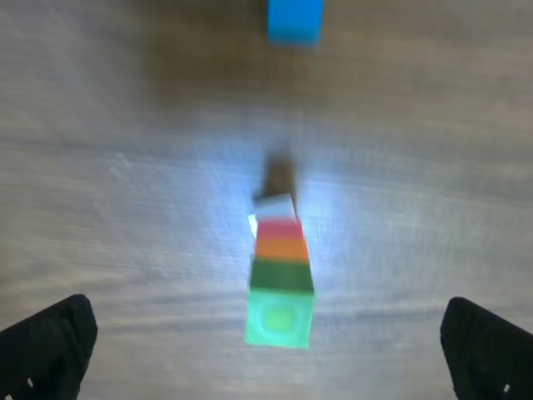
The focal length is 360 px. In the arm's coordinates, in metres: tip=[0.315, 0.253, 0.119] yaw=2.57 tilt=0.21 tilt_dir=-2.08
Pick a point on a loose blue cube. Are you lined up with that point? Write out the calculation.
Loose blue cube: at (294, 18)
Spot straight below the gripper: (272, 191)
Error right in the picture ≈ 0.008 m
Error up in the picture ≈ 0.093 m
Picture right, in the arm's axes = (cos(yaw), sin(yaw)) = (cos(2.57), sin(2.57)) = (-0.841, 0.541)
Picture up, in the arm's axes = (-sin(yaw), cos(yaw)) = (-0.541, -0.841)
Move = error right · picture right + error up · picture up = 0.008 · (-0.841, 0.541) + 0.093 · (-0.541, -0.841) = (-0.057, -0.074) m
Target = tip + move = (0.315, 0.253) + (-0.057, -0.074) = (0.258, 0.179) m
Distance to move = √((-0.057)² + (-0.074)²) = 0.093 m
Lined up (within 0.02 m)? 0.093 ≥ 0.02, so no
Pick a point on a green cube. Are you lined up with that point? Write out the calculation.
Green cube: at (281, 317)
Spot straight below the gripper: (272, 191)
Error right in the picture ≈ 0.005 m
Error up in the picture ≈ -0.025 m
Picture right, in the arm's axes = (cos(yaw), sin(yaw)) = (cos(2.57), sin(2.57)) = (-0.841, 0.541)
Picture up, in the arm's axes = (-sin(yaw), cos(yaw)) = (-0.541, -0.841)
Move = error right · picture right + error up · picture up = 0.005 · (-0.841, 0.541) + (-0.025) · (-0.541, -0.841) = (0.009, 0.024) m
Target = tip + move = (0.315, 0.253) + (0.009, 0.024) = (0.324, 0.277) m
Distance to move = √(0.009² + 0.024²) = 0.026 m
Lined up (within 0.02 m)? 0.026 ≥ 0.02, so no
